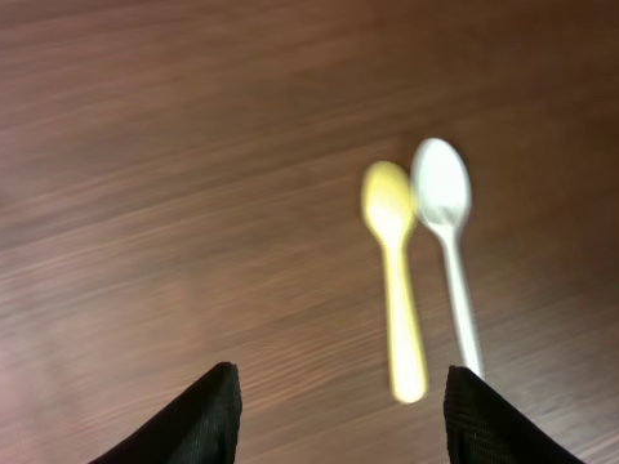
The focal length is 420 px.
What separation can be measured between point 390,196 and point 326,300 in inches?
3.13

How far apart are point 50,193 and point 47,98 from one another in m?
0.06

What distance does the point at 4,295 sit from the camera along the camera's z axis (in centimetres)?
26.3

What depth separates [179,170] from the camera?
0.884ft

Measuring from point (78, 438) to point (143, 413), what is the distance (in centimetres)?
4.1

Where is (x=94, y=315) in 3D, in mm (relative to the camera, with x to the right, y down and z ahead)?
(-131, 51, 266)

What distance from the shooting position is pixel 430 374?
27.8cm

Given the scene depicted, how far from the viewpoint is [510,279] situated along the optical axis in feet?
0.93

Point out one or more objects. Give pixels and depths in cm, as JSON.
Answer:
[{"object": "white spoon", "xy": [445, 221], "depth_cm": 27.2}, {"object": "yellow spoon", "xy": [393, 279], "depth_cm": 27.4}]

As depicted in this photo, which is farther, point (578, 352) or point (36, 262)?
point (578, 352)

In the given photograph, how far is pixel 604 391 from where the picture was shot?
0.937 ft

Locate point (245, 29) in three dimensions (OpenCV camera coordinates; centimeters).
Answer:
(-4.1, -13.1, 27.2)

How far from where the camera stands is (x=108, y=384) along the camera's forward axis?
266mm

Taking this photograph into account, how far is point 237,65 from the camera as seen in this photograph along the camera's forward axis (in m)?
0.27

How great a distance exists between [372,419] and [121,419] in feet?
0.52

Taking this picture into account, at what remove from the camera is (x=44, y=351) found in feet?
0.87
